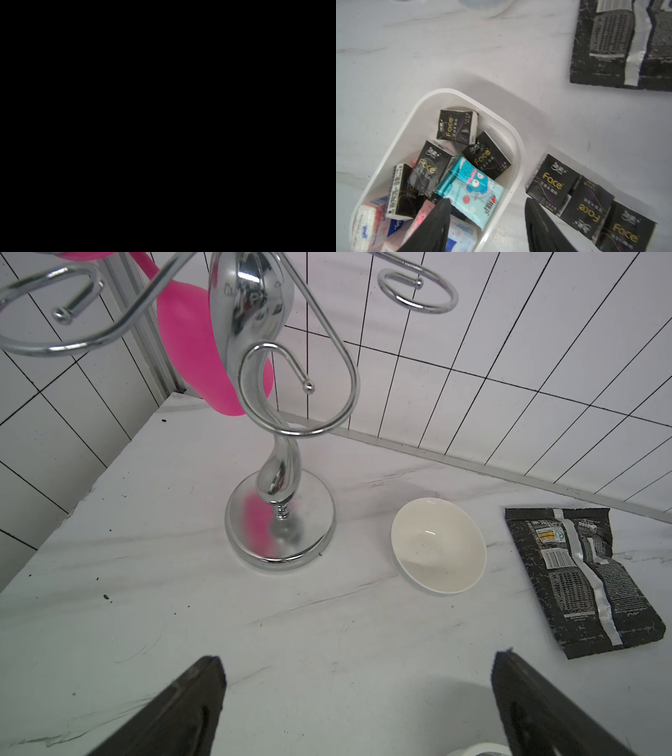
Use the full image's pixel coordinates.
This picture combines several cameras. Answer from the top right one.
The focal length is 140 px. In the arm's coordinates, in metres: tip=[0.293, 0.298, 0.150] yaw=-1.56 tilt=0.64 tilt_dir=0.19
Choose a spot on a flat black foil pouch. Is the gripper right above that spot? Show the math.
Flat black foil pouch: pixel (632, 43)
Where the gripper would land: (499, 178)
Error right in the picture ≈ 0.195 m
Error up in the picture ≈ 0.180 m
Picture right, in the arm's axes = (cos(yaw), sin(yaw)) = (cos(-1.56), sin(-1.56)) = (0.011, -1.000)
Picture up, in the arm's axes = (-sin(yaw), cos(yaw)) = (1.000, 0.011)
Move = error right × picture right + error up × picture up = 0.195 × (0.011, -1.000) + 0.180 × (1.000, 0.011) = (0.182, -0.193) m
Goal = tip + move = (0.293, 0.298) + (0.182, -0.193) = (0.475, 0.105) m
Length of the move = √(0.182² + (-0.193)²) = 0.265 m
Lined up (within 0.02 m)? 0.265 ≥ 0.02, so no
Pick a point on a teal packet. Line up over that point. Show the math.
Teal packet: pixel (470, 187)
Where the gripper would land: (499, 178)
Error right in the picture ≈ -0.034 m
Error up in the picture ≈ -0.008 m
Picture right, in the arm's axes = (cos(yaw), sin(yaw)) = (cos(-1.56), sin(-1.56)) = (0.011, -1.000)
Picture up, in the arm's axes = (-sin(yaw), cos(yaw)) = (1.000, 0.011)
Move = error right × picture right + error up × picture up = -0.034 × (0.011, -1.000) + (-0.008) × (1.000, 0.011) = (-0.008, 0.034) m
Goal = tip + move = (0.293, 0.298) + (-0.008, 0.034) = (0.285, 0.332) m
Length of the move = √((-0.008)² + 0.034²) = 0.035 m
Lined up before moving (within 0.02 m)? 0.035 ≥ 0.02, so no
